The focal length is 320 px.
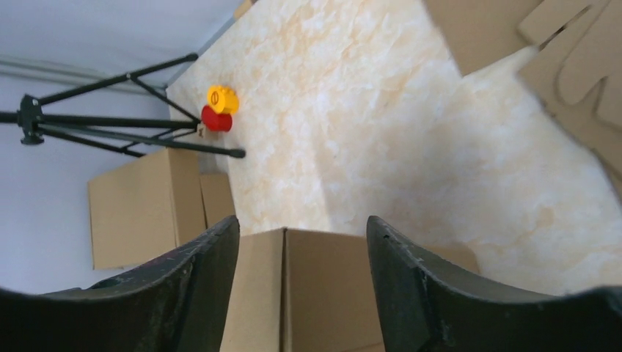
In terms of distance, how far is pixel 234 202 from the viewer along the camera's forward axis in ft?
2.008

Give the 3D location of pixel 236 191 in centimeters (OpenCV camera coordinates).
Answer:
(-14.2, 2.4, 60.6)

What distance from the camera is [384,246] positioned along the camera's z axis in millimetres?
116

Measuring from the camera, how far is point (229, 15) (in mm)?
600

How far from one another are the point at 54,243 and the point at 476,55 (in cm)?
75.4

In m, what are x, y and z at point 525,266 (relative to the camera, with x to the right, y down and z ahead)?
(0.208, 0.086, 0.304)

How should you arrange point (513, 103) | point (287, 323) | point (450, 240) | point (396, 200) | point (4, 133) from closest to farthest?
1. point (287, 323)
2. point (513, 103)
3. point (450, 240)
4. point (396, 200)
5. point (4, 133)

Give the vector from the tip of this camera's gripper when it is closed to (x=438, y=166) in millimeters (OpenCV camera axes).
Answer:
(146, -33, 205)

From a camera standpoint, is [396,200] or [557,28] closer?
[557,28]

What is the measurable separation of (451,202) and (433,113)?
0.101 meters

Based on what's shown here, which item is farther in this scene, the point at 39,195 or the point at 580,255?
the point at 39,195

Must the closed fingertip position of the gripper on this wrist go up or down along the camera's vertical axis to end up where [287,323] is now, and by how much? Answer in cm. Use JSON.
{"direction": "down", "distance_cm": 3.8}

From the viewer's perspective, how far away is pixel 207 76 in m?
0.655

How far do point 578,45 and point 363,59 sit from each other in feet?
0.728

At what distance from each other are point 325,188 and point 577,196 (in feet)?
0.933

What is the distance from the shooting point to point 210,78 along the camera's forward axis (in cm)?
64.7

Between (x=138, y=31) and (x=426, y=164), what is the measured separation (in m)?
0.590

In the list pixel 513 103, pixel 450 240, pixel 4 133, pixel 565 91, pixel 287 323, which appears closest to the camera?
pixel 287 323

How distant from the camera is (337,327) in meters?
0.140

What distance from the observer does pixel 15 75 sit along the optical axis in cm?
61.8

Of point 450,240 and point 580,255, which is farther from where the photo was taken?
point 450,240

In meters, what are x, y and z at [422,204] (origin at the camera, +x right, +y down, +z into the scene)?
(0.130, 0.031, 0.368)

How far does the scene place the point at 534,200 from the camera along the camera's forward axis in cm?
29.7

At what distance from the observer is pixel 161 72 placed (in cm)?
71.2

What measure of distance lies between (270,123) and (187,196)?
18.7cm

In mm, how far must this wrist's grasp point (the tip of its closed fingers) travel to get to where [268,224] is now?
412

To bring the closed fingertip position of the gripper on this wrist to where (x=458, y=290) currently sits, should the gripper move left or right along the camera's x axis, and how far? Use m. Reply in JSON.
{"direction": "right", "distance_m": 0.035}
